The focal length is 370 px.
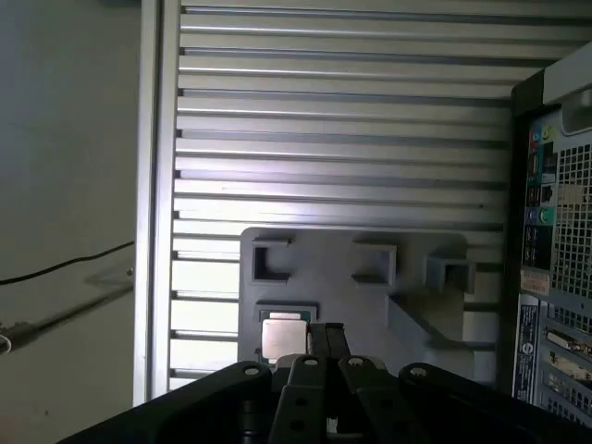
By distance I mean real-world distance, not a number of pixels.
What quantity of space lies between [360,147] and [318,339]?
0.25 metres

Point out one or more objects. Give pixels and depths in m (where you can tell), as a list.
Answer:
- cable (65, 264)
- cpu (282, 338): 0.339 m
- tray (324, 260): 0.351 m

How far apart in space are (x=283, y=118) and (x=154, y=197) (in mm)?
149

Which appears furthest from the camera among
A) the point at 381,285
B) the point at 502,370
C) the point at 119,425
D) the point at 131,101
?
the point at 131,101

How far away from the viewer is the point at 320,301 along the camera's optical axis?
1.156ft

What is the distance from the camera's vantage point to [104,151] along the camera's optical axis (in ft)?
3.92

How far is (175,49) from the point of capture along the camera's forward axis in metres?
0.35

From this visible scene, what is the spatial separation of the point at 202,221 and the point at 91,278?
1.05 meters

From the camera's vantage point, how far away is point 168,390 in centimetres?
36.7

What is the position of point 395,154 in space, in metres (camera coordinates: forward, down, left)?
(0.352, -0.070, -0.095)

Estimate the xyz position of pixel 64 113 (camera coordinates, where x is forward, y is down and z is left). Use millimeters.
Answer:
(1191, -373, 766)

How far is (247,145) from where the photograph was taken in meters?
0.35

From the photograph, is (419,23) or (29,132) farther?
(29,132)

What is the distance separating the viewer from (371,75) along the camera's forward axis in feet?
1.15

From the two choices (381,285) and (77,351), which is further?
(77,351)

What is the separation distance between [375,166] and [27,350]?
54.89 inches

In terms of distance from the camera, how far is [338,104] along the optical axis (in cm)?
35.2

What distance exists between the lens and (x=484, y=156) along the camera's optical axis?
350 millimetres
